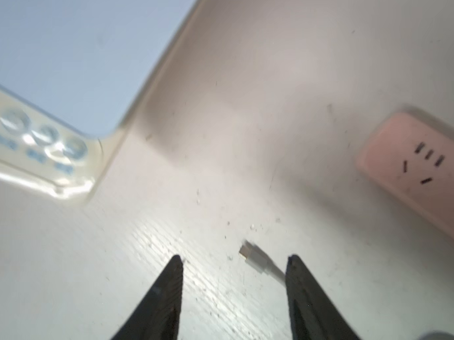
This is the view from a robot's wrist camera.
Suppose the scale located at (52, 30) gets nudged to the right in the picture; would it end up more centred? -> yes
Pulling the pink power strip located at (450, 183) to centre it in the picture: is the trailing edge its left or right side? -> right
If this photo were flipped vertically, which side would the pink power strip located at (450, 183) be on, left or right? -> right
